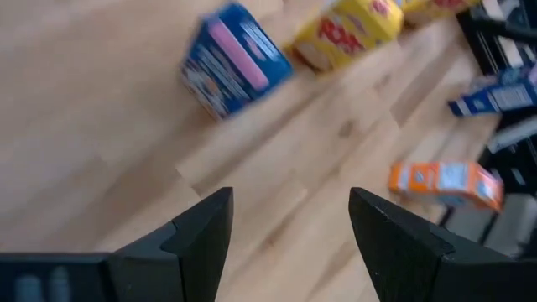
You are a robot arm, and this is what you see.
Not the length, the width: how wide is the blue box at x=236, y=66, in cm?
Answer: About 6.8 centimetres across.
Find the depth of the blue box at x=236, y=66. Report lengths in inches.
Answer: The blue box at x=236, y=66 sits about 8.0 inches away.
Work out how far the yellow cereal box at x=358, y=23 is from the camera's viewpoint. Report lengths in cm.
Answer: 28.5 centimetres or so.
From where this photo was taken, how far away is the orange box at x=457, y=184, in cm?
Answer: About 34.1 centimetres from the camera.
